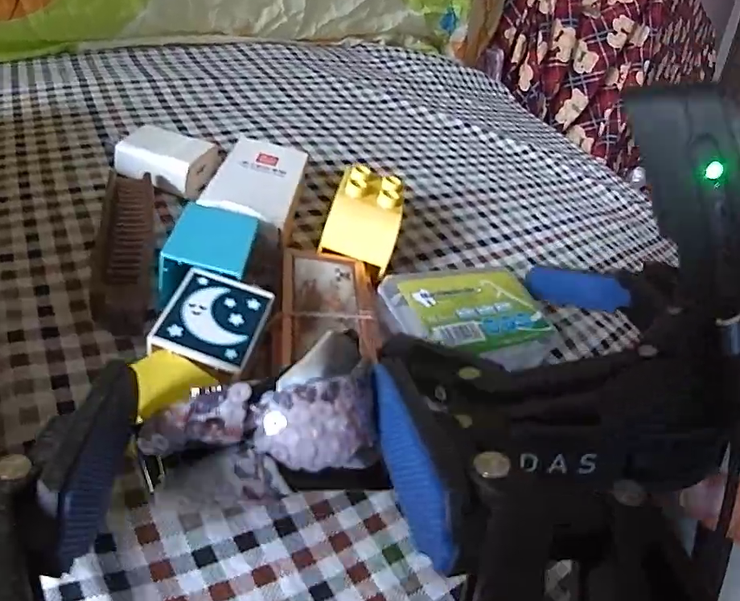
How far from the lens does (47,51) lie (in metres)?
0.320

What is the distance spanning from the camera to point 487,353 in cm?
19.4

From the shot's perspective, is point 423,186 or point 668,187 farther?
point 423,186

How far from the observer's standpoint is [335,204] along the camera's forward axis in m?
0.215

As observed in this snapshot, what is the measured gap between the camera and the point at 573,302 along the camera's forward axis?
0.739 feet

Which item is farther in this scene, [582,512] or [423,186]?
[423,186]

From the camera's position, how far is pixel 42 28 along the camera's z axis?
291 millimetres

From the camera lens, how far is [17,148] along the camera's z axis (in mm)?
228

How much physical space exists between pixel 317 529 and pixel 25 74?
39.4 centimetres

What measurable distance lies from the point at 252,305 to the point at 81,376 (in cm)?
6.7

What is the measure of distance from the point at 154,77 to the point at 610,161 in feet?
2.924

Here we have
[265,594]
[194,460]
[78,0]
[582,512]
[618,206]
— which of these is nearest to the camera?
[582,512]

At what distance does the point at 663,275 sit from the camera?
0.198 metres

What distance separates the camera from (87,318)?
0.554ft

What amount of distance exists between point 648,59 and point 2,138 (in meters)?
0.991

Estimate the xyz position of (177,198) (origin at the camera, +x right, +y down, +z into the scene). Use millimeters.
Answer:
(-100, -53, 239)

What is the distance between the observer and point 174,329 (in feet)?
0.474

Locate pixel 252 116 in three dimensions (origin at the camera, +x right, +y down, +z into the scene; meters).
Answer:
(-0.084, -0.136, 0.337)

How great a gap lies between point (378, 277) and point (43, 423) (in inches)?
6.04

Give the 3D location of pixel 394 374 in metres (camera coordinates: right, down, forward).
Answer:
(0.006, 0.017, 0.111)

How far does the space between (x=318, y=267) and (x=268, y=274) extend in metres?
0.023

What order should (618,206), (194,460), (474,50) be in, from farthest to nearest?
(474,50) → (618,206) → (194,460)

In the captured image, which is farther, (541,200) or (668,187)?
(541,200)
